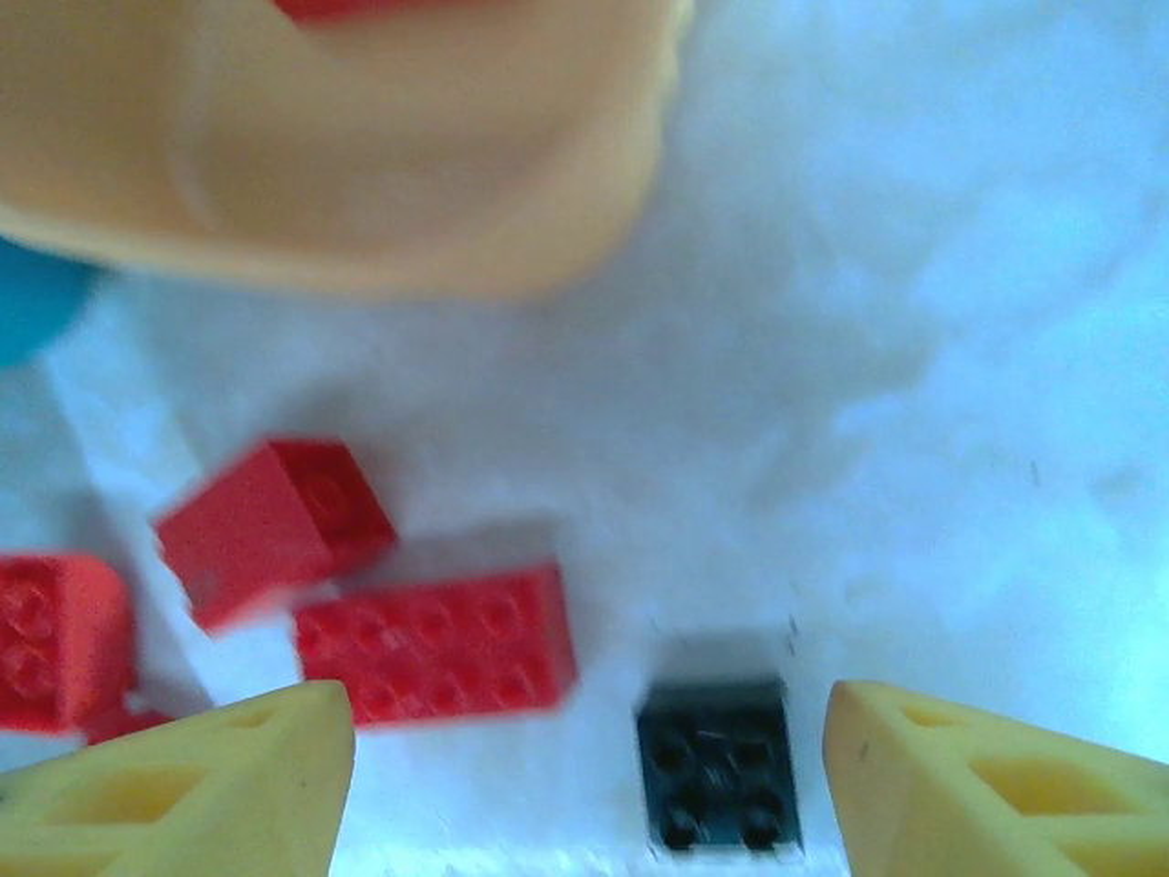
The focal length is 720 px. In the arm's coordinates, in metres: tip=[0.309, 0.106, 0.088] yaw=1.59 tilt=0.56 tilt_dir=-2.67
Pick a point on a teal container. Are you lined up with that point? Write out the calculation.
Teal container: at (42, 287)
Going straight down, the gripper lands at: (676, 612)
Gap right in the picture ≈ -0.164 m
Gap up in the picture ≈ 0.084 m
Picture right, in the arm's axes = (cos(yaw), sin(yaw)) = (cos(1.59), sin(1.59)) = (-0.019, 1.000)
Picture up, in the arm's axes = (-sin(yaw), cos(yaw)) = (-1.000, -0.019)
Move = gap right × picture right + gap up × picture up = -0.164 × (-0.019, 1.000) + 0.084 × (-1.000, -0.019) = (-0.081, -0.166) m
New position = tip + move = (0.309, 0.106) + (-0.081, -0.166) = (0.228, -0.060) m
Distance to move = √((-0.081)² + (-0.166)²) = 0.185 m
Lined up (within 0.02 m)? 0.185 ≥ 0.02, so no
